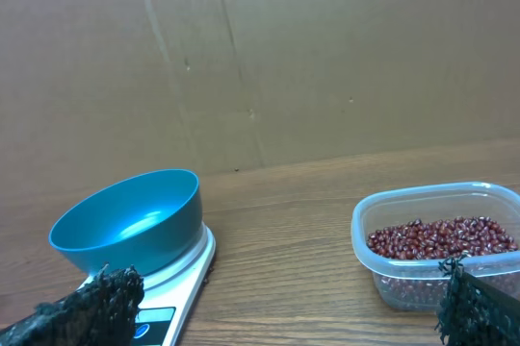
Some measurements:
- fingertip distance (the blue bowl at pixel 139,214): 40.7 centimeters.
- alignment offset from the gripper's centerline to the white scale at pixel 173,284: 13.6 centimeters left / 18.5 centimeters down.
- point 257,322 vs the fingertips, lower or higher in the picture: Lower.
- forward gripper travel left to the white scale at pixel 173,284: 18.7 centimeters.
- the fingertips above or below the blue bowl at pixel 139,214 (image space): Below.
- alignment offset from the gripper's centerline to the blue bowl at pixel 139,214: 22.2 centimeters left / 16.5 centimeters down.
